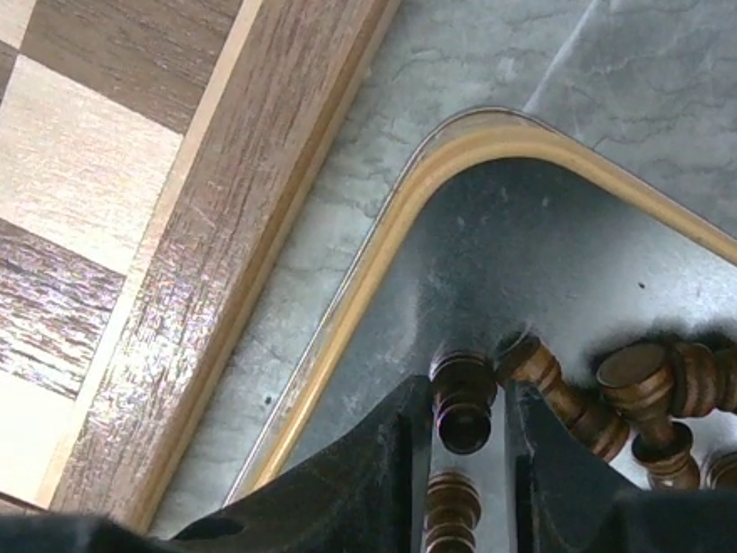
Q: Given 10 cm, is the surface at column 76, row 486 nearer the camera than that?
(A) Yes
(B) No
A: B
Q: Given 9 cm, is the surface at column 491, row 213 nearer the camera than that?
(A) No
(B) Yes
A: A
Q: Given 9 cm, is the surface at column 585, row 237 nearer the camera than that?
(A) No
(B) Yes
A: A
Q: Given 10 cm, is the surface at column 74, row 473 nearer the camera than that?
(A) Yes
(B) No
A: B
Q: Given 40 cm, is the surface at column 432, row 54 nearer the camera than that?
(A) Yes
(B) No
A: A
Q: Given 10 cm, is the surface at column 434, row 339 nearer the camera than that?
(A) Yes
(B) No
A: B
